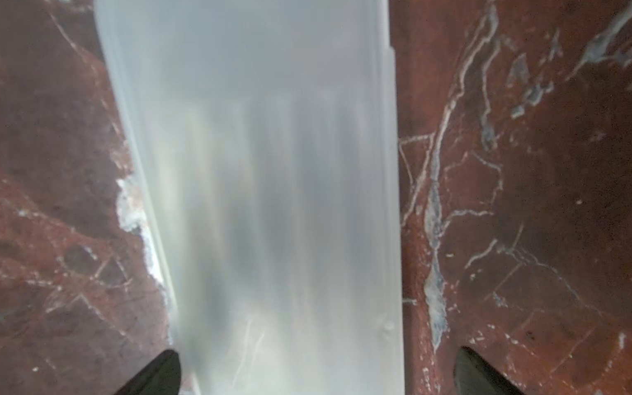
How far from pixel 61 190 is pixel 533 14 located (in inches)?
6.45

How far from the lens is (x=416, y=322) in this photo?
0.110 meters

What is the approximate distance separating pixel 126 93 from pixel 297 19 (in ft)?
0.192

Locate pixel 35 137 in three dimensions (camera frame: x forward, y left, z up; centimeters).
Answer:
(9.3, 9.4, 1.9)

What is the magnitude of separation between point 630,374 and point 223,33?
0.203 metres

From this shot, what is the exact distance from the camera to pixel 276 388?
112 millimetres

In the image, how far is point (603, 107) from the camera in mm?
92

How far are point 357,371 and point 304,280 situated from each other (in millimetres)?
45

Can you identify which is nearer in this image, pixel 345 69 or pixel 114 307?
pixel 345 69

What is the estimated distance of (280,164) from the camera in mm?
92

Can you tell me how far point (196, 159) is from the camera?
93 mm

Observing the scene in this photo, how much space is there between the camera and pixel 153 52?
8.6 centimetres

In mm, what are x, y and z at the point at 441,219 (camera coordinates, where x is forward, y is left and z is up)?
(100, -45, -7)

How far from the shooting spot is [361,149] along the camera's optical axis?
9.3cm

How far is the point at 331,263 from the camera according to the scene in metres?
0.101

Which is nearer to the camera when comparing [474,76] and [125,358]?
[474,76]

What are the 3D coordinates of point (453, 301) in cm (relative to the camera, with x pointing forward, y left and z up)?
(10.8, -5.4, -3.8)

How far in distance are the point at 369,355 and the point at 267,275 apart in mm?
52

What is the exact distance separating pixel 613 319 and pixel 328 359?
0.116 metres

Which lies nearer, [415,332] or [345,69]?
[345,69]

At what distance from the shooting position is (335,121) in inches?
3.55
